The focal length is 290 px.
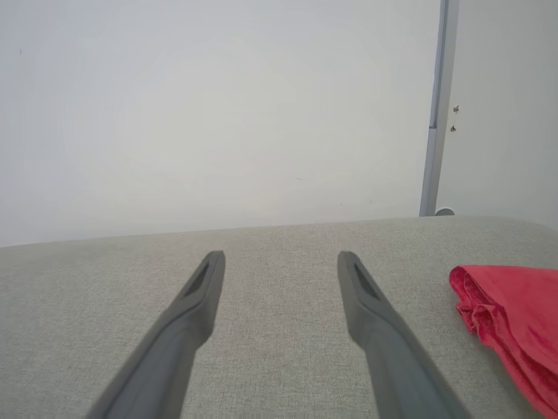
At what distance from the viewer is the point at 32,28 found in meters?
0.497

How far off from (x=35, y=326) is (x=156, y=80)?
441mm

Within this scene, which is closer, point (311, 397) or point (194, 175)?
point (311, 397)

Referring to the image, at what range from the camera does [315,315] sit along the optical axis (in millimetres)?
267

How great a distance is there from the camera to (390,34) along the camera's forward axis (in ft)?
1.581

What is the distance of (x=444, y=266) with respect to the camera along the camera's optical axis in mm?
311

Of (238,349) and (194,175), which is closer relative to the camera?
(238,349)

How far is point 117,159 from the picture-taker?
607 millimetres

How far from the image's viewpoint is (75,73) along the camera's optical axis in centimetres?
53.8

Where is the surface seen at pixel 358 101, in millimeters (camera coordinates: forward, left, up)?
(534, -148, 200)

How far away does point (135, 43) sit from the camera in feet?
1.676

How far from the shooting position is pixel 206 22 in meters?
0.491

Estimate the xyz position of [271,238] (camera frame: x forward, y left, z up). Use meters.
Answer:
(0.408, 0.010, -0.042)

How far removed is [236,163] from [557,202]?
2.290 feet

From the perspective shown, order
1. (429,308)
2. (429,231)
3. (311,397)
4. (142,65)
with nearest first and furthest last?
(311,397), (429,308), (429,231), (142,65)

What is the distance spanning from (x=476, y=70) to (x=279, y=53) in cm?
35.3

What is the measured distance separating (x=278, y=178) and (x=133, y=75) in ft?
1.120

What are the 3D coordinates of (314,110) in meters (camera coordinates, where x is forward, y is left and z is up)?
(0.547, -0.069, 0.188)

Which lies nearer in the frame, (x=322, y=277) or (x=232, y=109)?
(x=322, y=277)

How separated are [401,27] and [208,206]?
50.5 cm

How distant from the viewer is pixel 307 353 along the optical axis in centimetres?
23.3

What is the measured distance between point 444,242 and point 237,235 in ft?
0.916

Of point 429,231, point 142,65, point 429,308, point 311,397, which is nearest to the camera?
point 311,397
